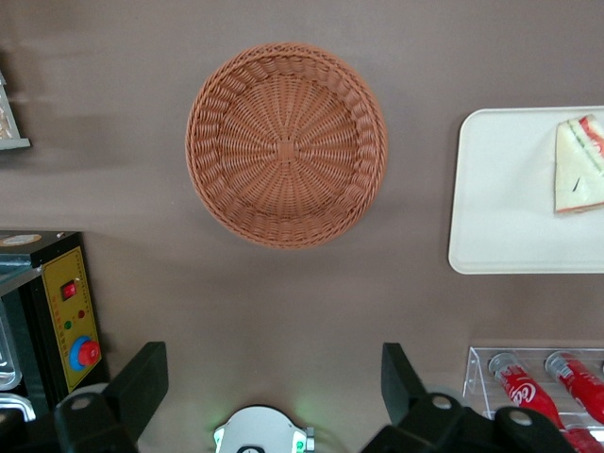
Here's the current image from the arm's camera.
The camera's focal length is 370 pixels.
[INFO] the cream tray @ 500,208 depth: 59 centimetres
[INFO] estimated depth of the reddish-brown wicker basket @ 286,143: 57 centimetres
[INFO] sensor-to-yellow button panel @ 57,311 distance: 57 centimetres
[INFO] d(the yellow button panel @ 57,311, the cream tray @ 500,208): 72 centimetres
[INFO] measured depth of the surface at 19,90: 57 centimetres
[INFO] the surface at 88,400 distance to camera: 11 centimetres
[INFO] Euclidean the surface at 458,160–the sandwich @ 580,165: 16 centimetres
